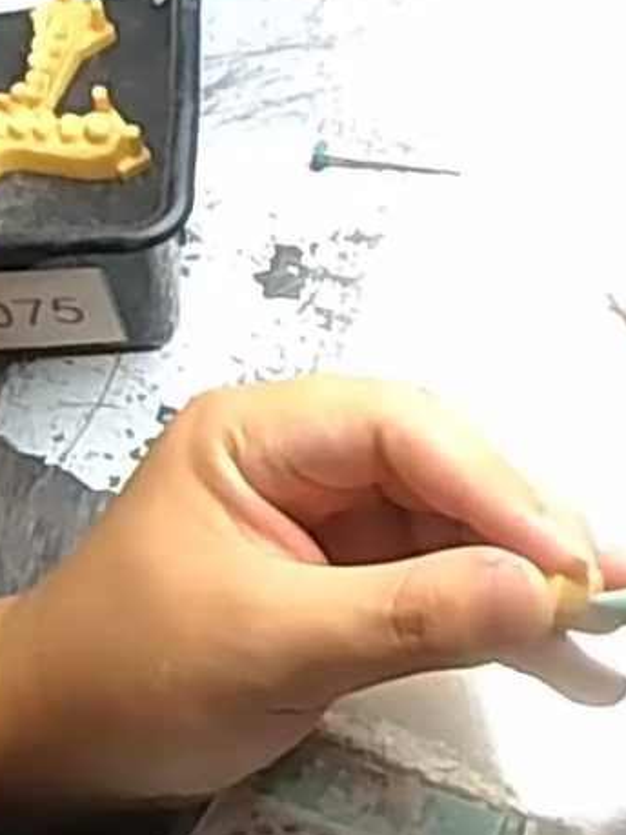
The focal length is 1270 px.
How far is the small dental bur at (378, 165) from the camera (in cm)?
41.3
